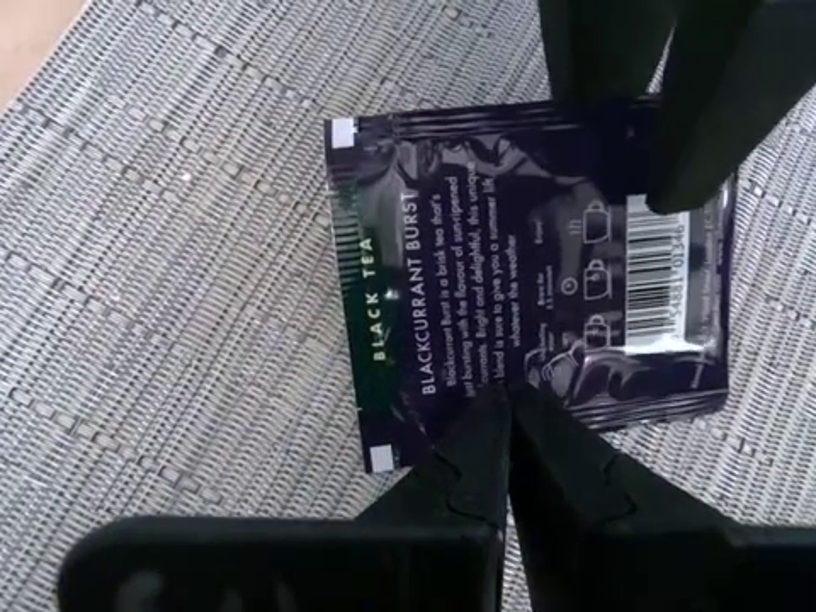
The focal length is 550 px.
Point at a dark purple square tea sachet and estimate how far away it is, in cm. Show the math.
Location: (521, 279)
Opposite edges: (343, 297), (730, 251)
Size in the image = √((730 - 343)² + (297 - 251)²) = 390 px
Physical size ≈ 7.1 cm
Depth = focal length · physical size / size in the image = 550 · 7.1 / 390 = 10.0 cm
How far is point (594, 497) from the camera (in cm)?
6.3
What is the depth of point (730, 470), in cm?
10.9
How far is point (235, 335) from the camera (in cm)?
9.7
